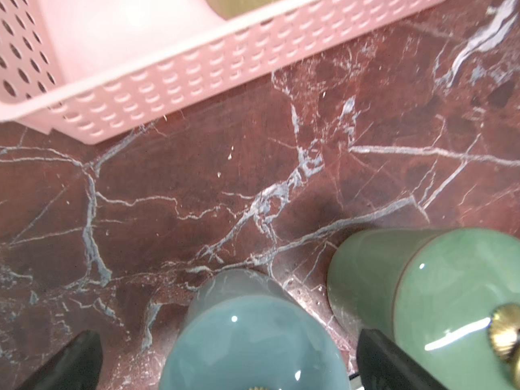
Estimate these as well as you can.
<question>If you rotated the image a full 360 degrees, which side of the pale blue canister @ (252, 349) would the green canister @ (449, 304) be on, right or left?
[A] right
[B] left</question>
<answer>[A]</answer>
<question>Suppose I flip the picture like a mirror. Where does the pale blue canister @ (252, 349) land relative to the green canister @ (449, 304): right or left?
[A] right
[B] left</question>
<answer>[A]</answer>
